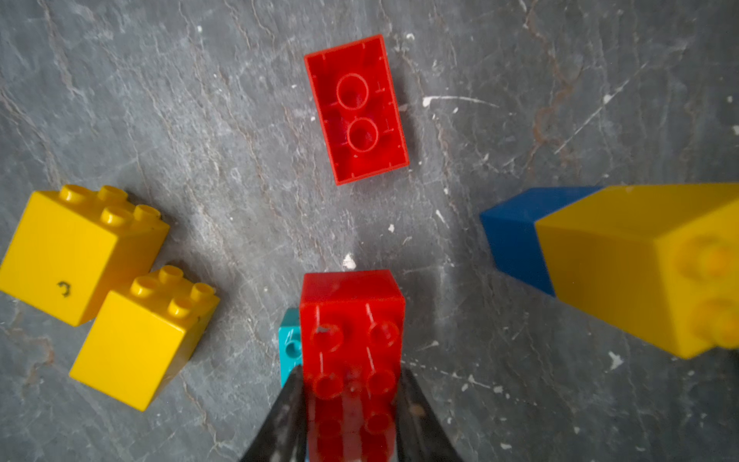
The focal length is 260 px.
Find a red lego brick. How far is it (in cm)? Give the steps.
Position in the image: (350, 76)
Endpoints: (320, 120), (396, 100)
Size in pixels = √((396 - 320)² + (120 - 100)²) = 79 px
True size ≈ 3.2 cm
Depth = focal length · true size / size in pixels = 260 · 3.2 / 79 = 10.5 cm
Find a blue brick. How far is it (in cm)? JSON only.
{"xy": [509, 220], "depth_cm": 11.1}
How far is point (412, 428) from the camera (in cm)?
6.3
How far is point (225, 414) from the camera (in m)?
0.142
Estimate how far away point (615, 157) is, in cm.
13.6
